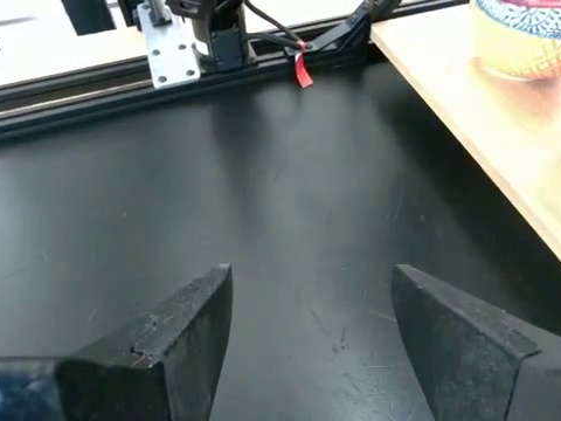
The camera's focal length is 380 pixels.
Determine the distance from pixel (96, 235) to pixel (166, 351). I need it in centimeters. around 28.4 centimetres
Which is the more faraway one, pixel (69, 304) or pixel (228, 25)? pixel (228, 25)
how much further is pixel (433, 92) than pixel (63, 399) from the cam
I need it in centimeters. around 30.2 centimetres
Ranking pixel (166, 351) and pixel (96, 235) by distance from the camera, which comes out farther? pixel (96, 235)
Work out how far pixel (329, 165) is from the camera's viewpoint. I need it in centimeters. around 34.8 centimetres
